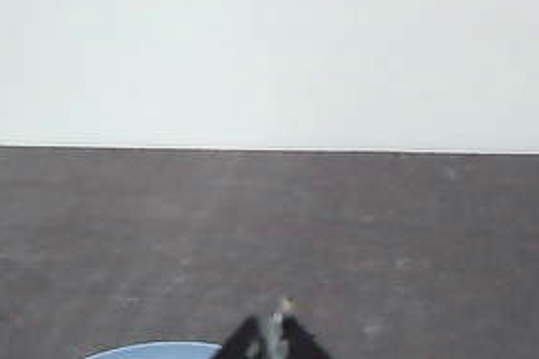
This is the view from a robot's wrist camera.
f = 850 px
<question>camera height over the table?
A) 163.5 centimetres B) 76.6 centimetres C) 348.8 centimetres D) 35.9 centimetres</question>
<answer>D) 35.9 centimetres</answer>
